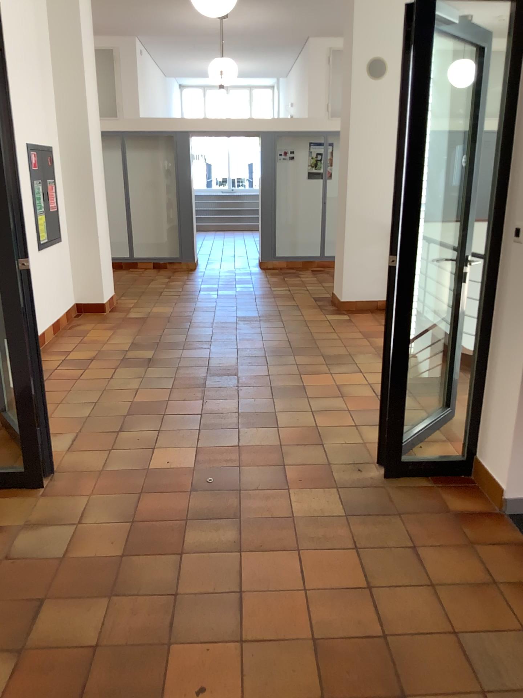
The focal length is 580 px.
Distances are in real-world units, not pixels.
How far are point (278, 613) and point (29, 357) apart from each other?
1.65 metres

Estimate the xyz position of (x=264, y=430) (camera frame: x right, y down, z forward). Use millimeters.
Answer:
(24, 568, 3670)

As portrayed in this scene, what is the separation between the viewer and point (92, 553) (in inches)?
97.7

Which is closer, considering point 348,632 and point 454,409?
point 348,632

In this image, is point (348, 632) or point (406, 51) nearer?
point (348, 632)

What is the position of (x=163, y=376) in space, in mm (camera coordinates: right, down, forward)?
(-770, 277, 4590)

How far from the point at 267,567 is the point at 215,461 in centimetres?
97

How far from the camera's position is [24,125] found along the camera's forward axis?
4.39m

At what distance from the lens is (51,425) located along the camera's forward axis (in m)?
3.74

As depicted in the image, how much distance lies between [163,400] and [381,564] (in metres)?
2.16

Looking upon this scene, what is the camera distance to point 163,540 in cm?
258

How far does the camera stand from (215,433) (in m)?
3.63

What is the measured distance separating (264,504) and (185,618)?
2.70 ft

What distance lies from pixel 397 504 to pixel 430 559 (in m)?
0.42

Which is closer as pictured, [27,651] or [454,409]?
[27,651]

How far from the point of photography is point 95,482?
305cm

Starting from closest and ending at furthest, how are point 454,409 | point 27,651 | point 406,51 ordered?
point 27,651 → point 406,51 → point 454,409

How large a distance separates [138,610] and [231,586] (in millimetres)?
364

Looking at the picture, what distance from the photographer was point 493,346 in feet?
9.14

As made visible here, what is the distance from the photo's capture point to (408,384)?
4066mm

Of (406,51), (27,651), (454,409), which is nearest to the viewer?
(27,651)

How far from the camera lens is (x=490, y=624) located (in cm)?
209

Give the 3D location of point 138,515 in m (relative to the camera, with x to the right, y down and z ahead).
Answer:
(-0.58, 0.83, 2.76)
